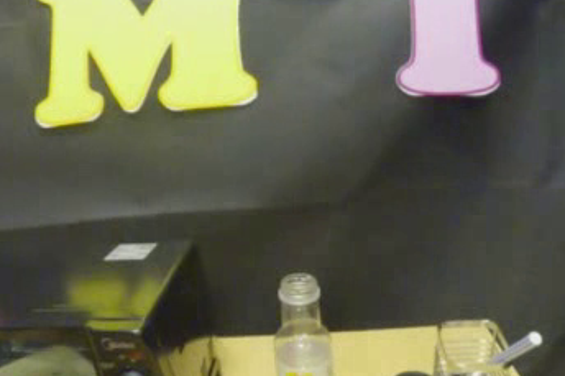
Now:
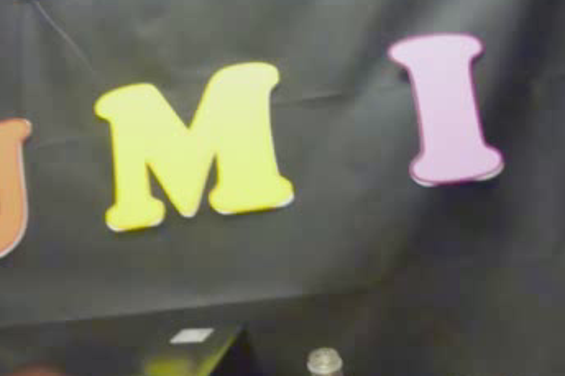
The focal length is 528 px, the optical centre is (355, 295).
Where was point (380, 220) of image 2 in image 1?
[354, 129]
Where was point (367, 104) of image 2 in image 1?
[354, 2]
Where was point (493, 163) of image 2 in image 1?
[488, 80]
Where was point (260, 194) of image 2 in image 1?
[218, 90]
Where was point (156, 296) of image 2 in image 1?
[88, 204]
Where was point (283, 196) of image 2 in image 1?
[244, 93]
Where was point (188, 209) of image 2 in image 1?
[131, 103]
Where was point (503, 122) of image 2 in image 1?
[504, 39]
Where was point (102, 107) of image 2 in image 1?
out of view
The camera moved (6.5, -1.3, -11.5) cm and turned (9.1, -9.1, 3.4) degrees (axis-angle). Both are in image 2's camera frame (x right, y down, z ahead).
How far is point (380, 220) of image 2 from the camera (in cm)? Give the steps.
In image 1: (354, 129)
Lens distortion: too large to triangulate
Depth ≈ 89.1 cm
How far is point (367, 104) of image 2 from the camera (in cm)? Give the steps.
In image 1: (354, 2)
Lens distortion: too large to triangulate
Depth ≈ 84.6 cm
